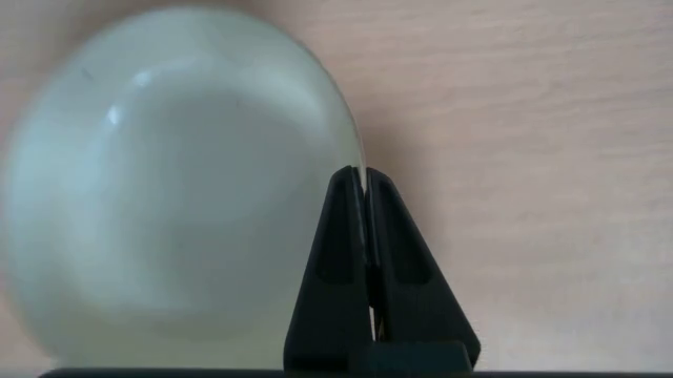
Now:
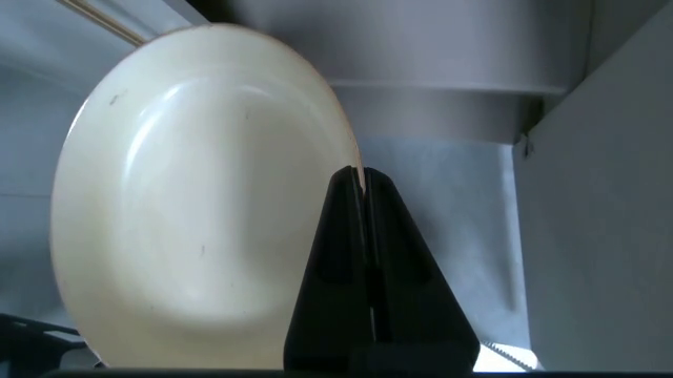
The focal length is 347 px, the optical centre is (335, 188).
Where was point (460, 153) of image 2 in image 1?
hidden
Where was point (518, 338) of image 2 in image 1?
out of view
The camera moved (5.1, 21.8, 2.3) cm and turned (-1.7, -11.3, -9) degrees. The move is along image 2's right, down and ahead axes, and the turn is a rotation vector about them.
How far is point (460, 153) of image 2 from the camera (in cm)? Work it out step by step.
In image 1: hidden, so can't triangulate
Estimated depth ≈ 78.3 cm
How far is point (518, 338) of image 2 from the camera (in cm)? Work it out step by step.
In image 1: out of view, so can't triangulate
Estimated depth ≈ 76.0 cm
